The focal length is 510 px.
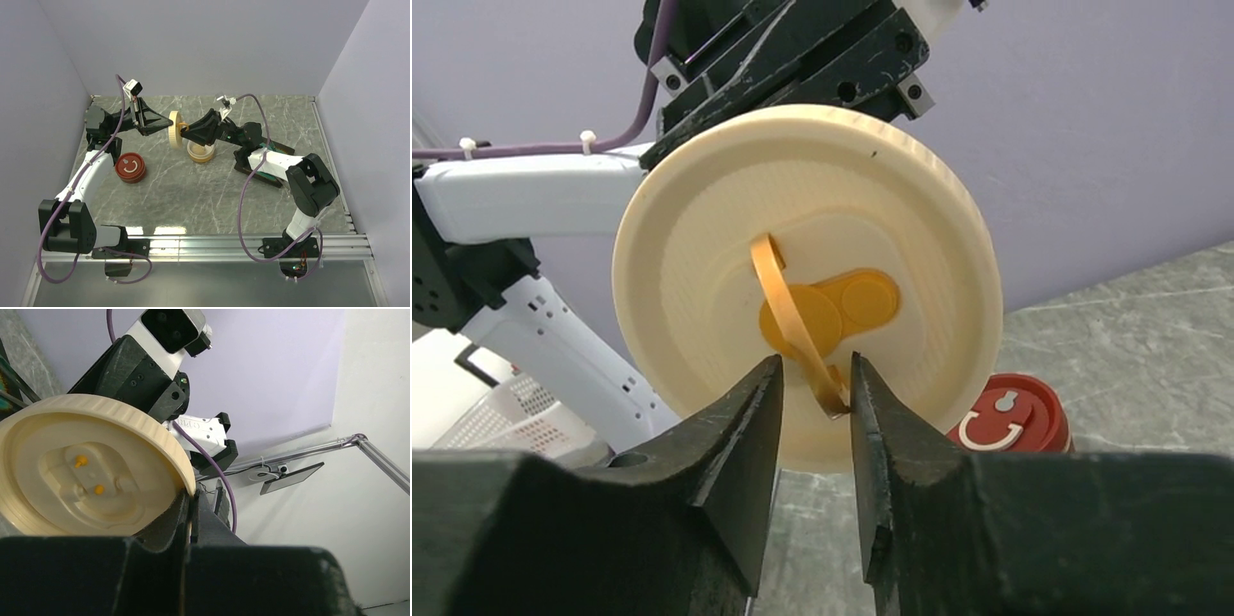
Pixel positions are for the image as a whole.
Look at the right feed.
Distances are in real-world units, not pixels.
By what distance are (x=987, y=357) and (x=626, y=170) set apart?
0.27 meters

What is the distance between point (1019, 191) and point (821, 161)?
0.57 meters

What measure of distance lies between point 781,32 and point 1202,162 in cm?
63.2

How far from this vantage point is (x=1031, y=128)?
0.60 meters

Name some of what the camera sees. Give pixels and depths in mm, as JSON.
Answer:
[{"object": "lid", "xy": [1010, 417], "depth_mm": 439}]

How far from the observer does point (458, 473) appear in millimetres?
34

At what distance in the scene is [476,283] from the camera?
0.38 meters

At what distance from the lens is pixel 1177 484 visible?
3.3 cm

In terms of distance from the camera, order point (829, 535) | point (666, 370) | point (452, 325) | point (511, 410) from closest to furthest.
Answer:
point (666, 370), point (452, 325), point (829, 535), point (511, 410)

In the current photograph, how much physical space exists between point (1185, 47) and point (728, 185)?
0.63 metres

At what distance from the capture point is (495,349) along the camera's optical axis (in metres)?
0.41

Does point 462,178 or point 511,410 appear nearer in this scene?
point 462,178

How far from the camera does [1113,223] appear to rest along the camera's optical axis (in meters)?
0.64

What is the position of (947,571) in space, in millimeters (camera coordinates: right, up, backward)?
(9, -21, -39)

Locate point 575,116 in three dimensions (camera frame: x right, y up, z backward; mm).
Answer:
(-321, 236, -627)

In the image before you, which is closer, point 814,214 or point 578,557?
point 578,557

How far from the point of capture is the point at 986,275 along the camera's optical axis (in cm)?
13.2

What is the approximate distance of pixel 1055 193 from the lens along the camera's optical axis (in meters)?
0.63
